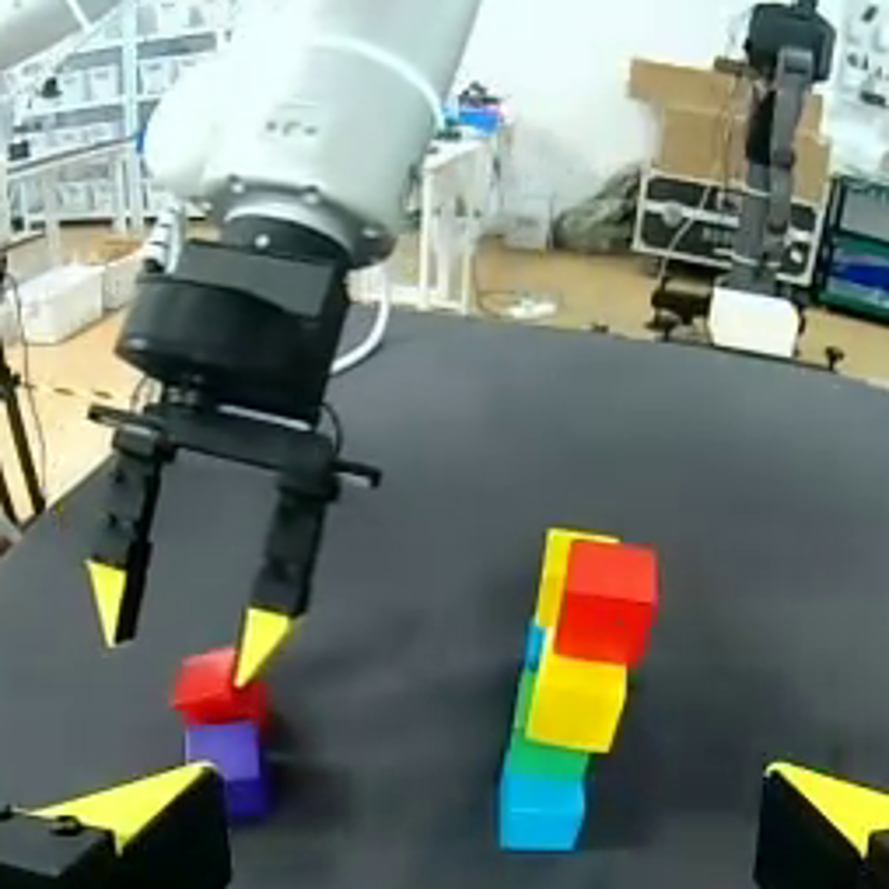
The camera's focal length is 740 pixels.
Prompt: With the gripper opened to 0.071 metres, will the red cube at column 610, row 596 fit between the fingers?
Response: yes

